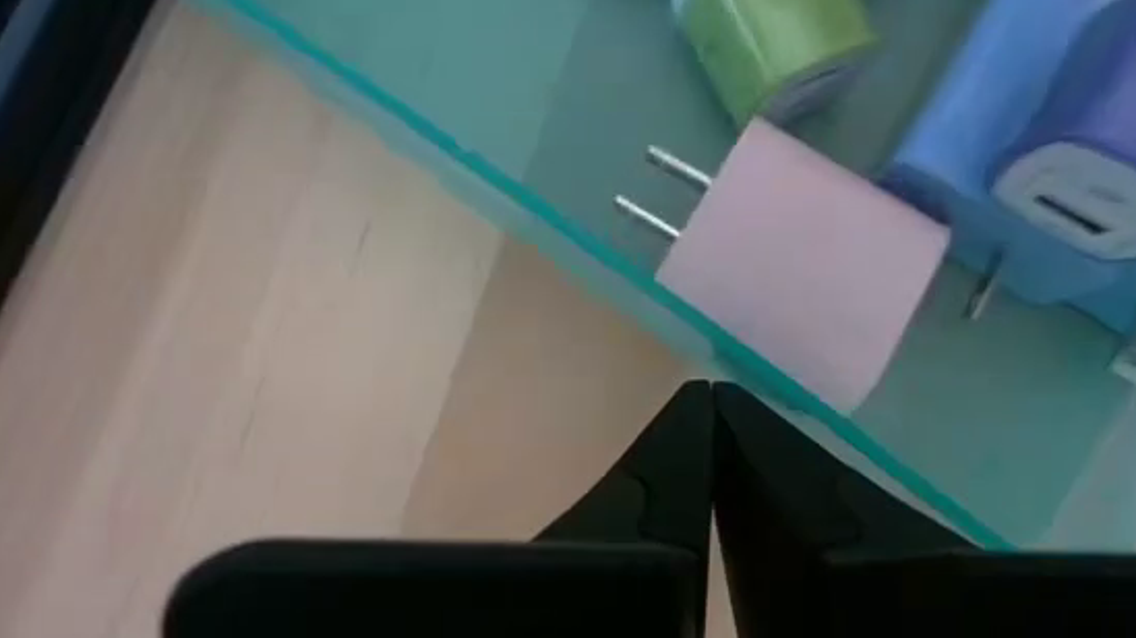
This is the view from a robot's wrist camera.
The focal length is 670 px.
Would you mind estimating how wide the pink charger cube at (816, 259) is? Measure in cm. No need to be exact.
About 4 cm
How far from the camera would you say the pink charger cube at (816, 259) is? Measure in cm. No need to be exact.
About 11 cm
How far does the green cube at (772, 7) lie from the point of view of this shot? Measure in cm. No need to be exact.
About 13 cm
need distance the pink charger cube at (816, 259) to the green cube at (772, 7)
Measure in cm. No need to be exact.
About 5 cm
